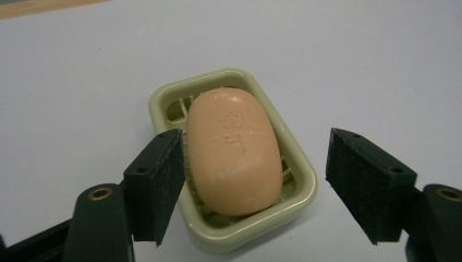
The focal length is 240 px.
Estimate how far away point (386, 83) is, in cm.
23.6
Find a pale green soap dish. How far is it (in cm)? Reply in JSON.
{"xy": [220, 231], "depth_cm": 12.7}
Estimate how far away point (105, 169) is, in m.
0.18
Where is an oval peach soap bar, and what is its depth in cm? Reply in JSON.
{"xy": [233, 150], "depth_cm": 13.8}
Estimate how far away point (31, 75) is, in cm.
22.3
